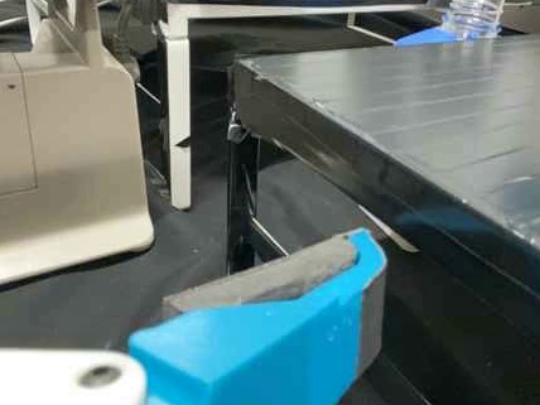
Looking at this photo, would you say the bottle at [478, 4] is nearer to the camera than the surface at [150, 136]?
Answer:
Yep.
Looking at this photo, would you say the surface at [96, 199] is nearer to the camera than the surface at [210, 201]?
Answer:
Yep.
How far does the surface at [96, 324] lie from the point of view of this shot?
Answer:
0.330m.
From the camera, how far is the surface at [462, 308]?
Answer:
0.358m.
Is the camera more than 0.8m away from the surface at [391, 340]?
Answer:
Nope.
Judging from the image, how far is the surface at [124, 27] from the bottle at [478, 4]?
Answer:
0.233m.
